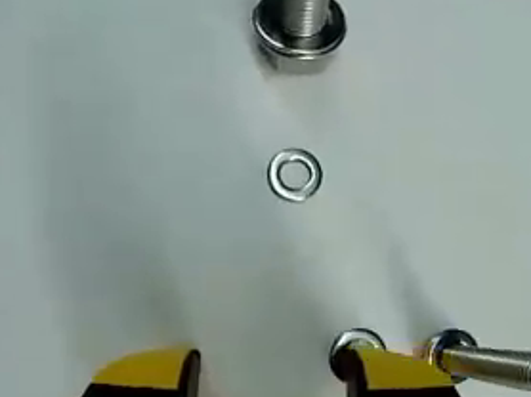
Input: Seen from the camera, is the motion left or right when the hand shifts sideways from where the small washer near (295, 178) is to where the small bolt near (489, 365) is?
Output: right
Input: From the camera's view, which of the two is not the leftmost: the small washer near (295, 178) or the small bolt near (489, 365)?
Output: the small bolt
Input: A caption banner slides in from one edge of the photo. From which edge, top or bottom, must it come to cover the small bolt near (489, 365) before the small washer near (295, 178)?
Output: bottom
